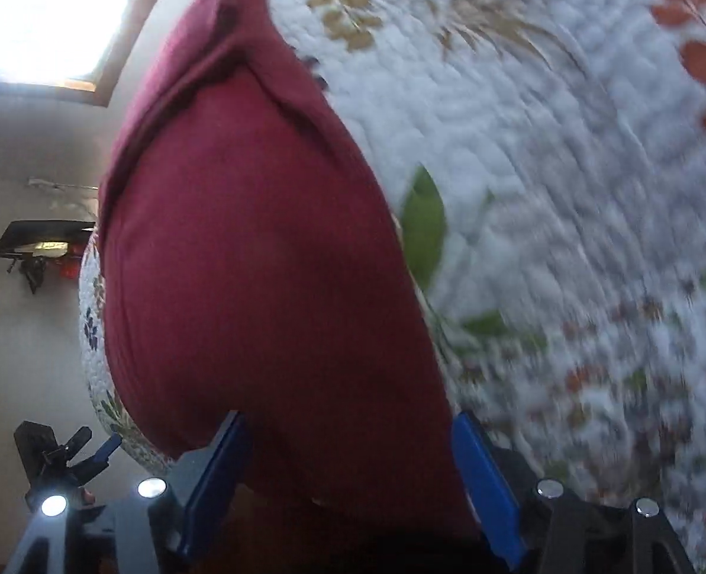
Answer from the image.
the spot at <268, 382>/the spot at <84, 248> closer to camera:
the spot at <268, 382>
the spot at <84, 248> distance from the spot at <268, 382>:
254.8 cm
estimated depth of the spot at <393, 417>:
17.0 cm
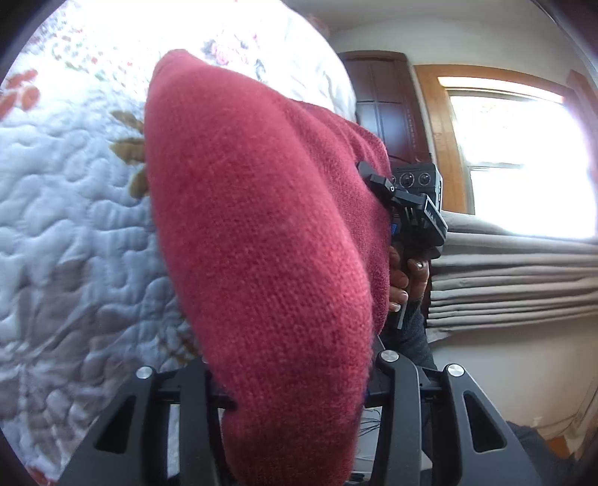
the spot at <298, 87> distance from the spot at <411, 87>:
78.5 cm
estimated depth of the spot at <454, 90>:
88.2 cm
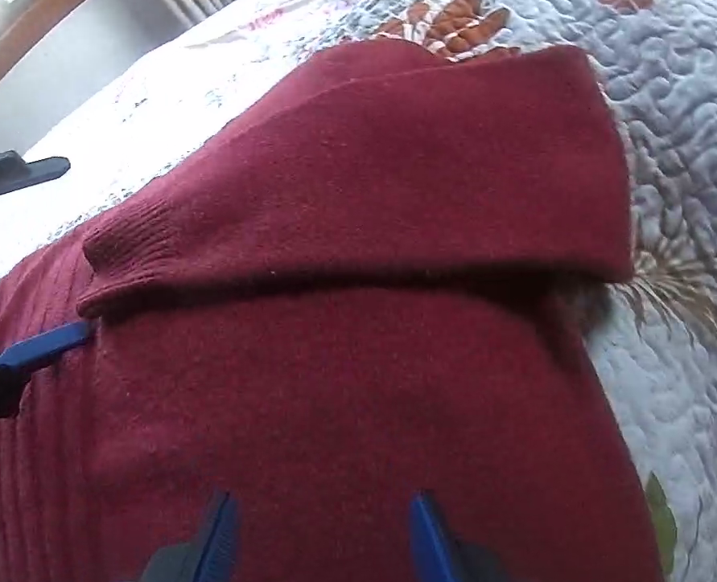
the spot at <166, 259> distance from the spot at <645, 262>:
26.4 cm
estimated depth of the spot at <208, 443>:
18.9 cm
